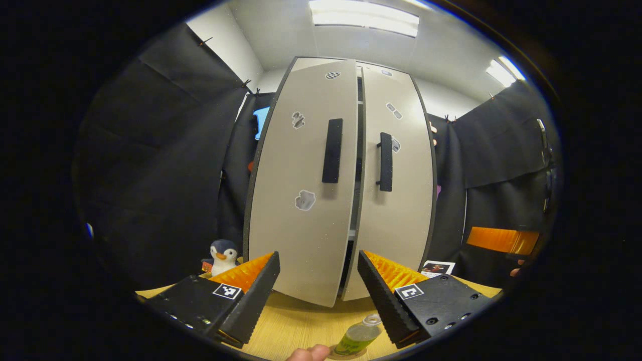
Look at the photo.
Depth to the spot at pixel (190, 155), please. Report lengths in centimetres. 61.4cm
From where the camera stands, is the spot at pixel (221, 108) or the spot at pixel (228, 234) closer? the spot at pixel (221, 108)
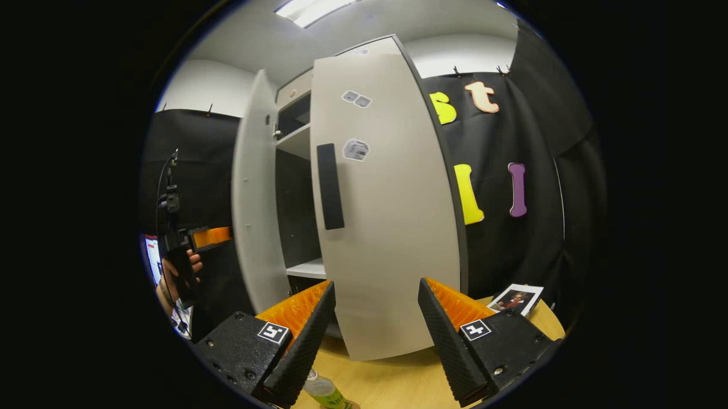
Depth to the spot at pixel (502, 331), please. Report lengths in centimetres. 5.7cm
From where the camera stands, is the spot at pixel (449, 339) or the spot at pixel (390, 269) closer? the spot at pixel (449, 339)
